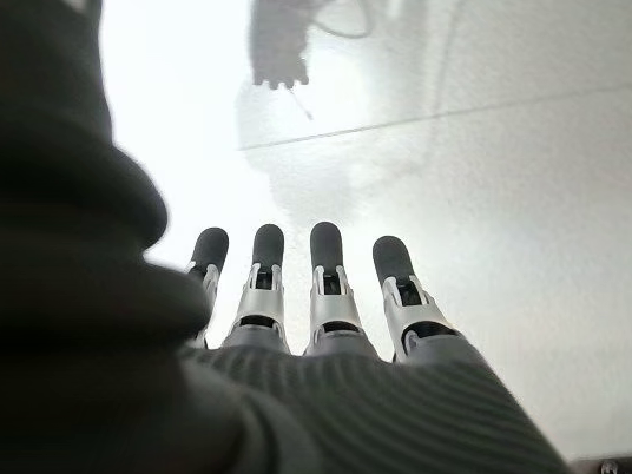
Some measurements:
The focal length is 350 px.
The range from the camera to point (320, 56) is 49.9 cm.
Point (559, 346) sits 68.1 cm from the camera.
Of point (179, 234) and point (255, 60), the one nearer the lens is point (255, 60).
Point (179, 234) lies at a distance from point (559, 346) of about 70.8 cm.
